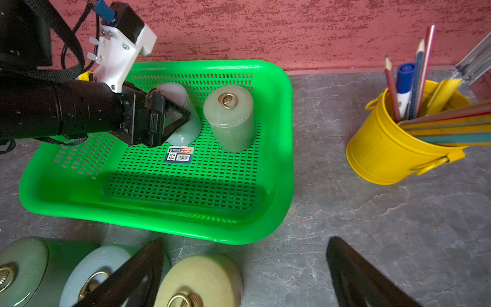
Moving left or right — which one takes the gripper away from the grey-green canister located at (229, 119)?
Right
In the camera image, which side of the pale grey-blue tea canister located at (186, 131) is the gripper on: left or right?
Right
